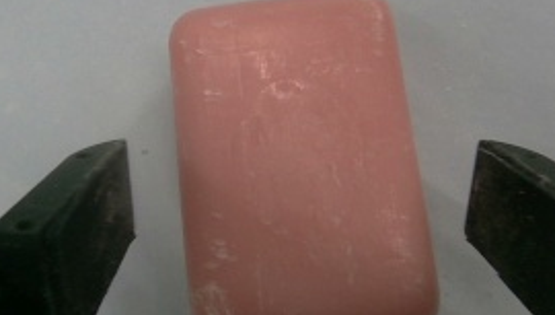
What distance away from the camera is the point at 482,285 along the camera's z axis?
0.378 feet

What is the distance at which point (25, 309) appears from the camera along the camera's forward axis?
64mm

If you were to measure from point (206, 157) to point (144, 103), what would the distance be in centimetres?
4.1

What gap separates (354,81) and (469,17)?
54mm

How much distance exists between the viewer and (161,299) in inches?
4.53

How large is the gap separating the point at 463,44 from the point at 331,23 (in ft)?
0.160

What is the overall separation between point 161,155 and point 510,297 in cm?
9.7

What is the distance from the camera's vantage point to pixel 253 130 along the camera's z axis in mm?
93

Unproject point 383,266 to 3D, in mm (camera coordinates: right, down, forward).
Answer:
(21, 21, 90)

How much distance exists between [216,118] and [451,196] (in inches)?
2.60

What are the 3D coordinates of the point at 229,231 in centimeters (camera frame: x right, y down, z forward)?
(-1.0, 1.5, 9.0)

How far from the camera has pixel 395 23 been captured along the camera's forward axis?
0.125 metres

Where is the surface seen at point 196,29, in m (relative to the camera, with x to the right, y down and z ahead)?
(-0.018, -0.028, 0.097)

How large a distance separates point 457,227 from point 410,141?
0.036 m

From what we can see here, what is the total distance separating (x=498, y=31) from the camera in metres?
0.125

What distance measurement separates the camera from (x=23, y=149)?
12.1 centimetres

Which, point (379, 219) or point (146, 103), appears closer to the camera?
point (379, 219)

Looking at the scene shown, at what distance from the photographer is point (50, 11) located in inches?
4.98

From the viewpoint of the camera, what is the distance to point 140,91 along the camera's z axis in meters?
0.123

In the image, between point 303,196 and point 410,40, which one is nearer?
point 303,196
